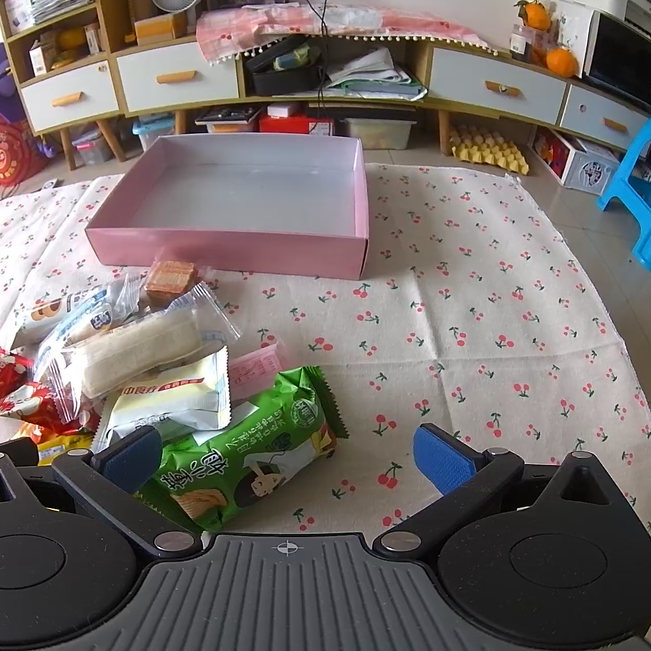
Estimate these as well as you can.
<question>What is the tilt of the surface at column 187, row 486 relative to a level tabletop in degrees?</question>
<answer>about 48 deg</answer>
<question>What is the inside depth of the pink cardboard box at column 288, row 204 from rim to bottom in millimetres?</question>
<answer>about 43 mm</answer>
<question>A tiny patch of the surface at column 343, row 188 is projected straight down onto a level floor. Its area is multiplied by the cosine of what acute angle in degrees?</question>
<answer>about 1 deg</answer>
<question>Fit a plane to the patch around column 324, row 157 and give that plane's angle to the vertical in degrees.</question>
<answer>about 9 deg</answer>
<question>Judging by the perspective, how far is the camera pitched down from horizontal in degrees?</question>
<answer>about 52 deg</answer>
